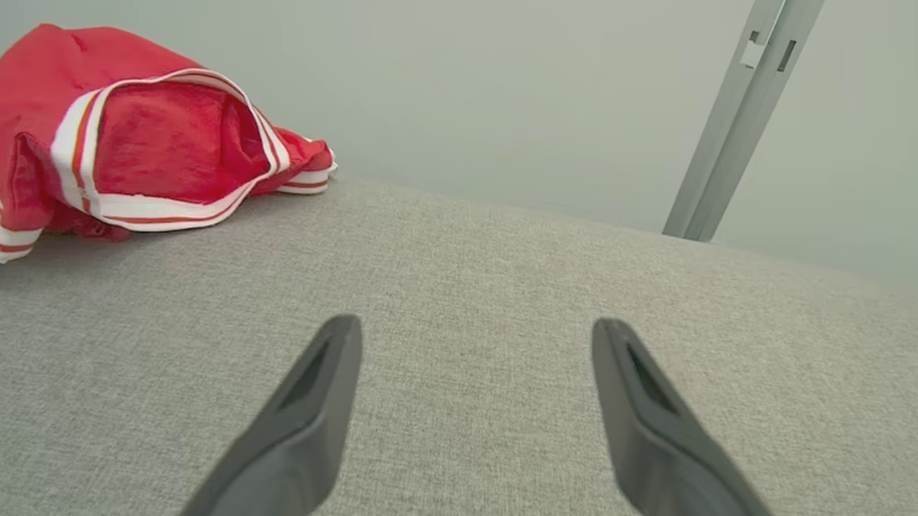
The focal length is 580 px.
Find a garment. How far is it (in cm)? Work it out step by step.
Pixel: (116, 141)
Endpoints: (28, 34), (99, 235)
Size in the image = sqrt((99 - 28)^2 + (235 - 34)^2) = 213 px
Physical size: about 11.9 cm
Distance = focal length * physical size / size in the image = 580 * 11.9 / 213 = 32.4 cm
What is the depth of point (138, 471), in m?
0.20
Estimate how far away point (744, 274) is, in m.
0.42
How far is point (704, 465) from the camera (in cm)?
7.4
